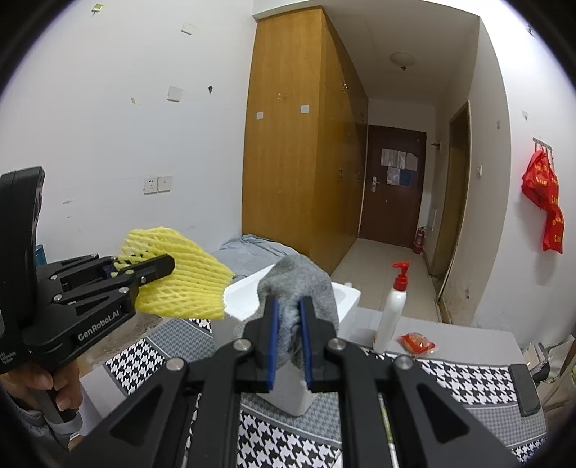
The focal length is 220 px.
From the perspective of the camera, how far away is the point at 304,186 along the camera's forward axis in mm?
1461

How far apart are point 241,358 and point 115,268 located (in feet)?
0.464

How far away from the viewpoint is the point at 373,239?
381.7cm

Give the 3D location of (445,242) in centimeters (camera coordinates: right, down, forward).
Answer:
(197.8, -3.8, 226.2)

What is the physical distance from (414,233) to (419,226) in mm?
150

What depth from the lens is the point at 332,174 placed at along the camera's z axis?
1755mm

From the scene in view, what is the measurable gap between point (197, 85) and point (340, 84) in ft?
4.108

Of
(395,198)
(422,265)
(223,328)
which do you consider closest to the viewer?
(223,328)

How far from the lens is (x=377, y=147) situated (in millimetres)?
3325

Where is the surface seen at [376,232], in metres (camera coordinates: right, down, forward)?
(1.582, -0.235, 3.735)

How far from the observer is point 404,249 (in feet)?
11.198

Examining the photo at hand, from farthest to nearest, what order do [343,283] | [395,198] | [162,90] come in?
[395,198], [343,283], [162,90]

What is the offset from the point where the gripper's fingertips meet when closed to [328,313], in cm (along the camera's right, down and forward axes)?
(2.6, 1.0, 1.4)

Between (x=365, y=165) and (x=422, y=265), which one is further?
(x=365, y=165)

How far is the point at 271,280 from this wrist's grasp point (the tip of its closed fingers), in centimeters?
2.5

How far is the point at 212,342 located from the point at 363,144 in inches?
137.99

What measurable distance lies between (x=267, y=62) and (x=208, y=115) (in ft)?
2.292

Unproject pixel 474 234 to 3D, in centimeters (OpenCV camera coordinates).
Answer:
(146.6, -8.4, 127.6)

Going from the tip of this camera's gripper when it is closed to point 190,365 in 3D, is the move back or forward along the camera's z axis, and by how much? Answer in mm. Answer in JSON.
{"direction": "back", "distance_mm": 60}

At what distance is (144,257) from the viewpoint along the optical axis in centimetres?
15.8

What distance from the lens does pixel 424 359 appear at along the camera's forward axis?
0.368 m

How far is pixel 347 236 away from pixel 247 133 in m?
1.935

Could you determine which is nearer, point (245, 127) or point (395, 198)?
point (245, 127)

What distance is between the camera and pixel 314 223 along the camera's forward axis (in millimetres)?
1578

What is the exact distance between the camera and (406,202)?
11.031ft

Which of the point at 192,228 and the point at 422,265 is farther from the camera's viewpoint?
the point at 422,265

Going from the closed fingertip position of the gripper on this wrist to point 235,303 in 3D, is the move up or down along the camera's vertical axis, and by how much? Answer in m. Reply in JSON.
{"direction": "down", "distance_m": 0.055}
